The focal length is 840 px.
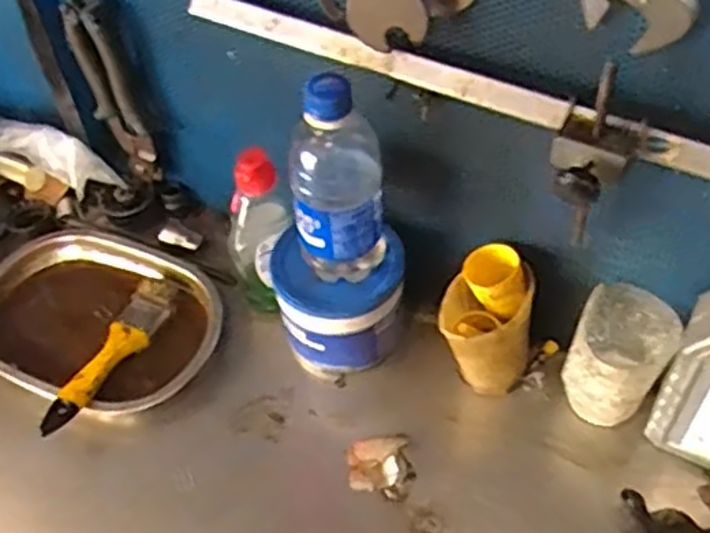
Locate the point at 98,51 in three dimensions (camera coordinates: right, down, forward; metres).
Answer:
(-0.203, -0.170, 0.666)

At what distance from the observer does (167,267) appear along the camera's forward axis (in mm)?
762

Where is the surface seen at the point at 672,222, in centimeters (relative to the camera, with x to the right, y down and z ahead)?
(20.7, -2.9, 54.8)

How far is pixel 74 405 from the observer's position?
2.151 feet

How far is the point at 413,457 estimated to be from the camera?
25.06 inches

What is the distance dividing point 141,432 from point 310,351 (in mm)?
150

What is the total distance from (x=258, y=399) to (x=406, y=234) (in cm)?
17.9

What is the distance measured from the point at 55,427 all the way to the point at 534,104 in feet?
1.401

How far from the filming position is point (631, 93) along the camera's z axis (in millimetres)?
482

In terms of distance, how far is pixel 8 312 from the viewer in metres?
0.742

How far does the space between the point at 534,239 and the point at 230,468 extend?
0.288 meters

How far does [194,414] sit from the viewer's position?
0.682 metres

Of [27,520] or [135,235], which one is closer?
[27,520]

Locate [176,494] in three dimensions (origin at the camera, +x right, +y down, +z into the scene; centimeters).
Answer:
(-13.5, 17.2, 63.7)

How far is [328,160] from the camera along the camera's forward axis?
1.840 feet

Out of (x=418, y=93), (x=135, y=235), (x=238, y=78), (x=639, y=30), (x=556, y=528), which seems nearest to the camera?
(x=639, y=30)

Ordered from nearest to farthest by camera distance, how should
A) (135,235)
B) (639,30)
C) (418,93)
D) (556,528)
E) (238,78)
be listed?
(639,30) → (418,93) → (556,528) → (238,78) → (135,235)

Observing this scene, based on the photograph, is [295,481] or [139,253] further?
[139,253]

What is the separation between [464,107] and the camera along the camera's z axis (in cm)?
54.1

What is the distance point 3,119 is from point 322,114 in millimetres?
435

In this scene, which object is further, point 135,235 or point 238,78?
point 135,235

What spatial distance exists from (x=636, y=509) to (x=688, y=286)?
15.9 centimetres

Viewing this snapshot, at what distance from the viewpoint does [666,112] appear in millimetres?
481
